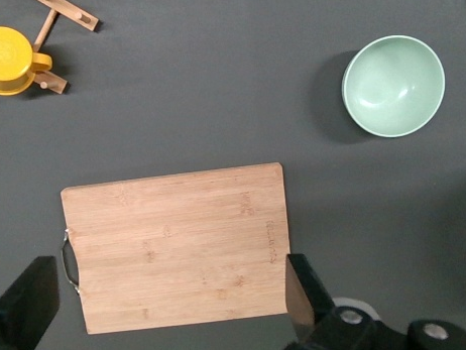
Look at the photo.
| tool tip to the board at (173, 244) (meters) | 0.444 |
